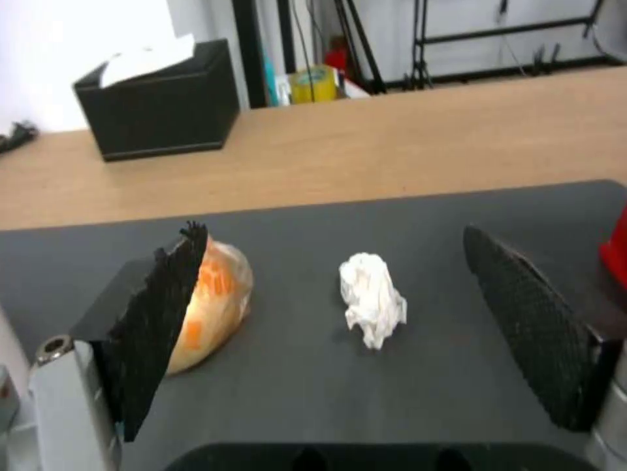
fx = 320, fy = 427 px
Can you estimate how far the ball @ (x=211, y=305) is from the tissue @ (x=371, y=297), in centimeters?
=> 11.5 cm
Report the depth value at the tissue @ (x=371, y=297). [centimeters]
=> 22.6 cm
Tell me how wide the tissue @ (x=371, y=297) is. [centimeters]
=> 3.8 cm
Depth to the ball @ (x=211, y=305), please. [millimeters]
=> 228 mm
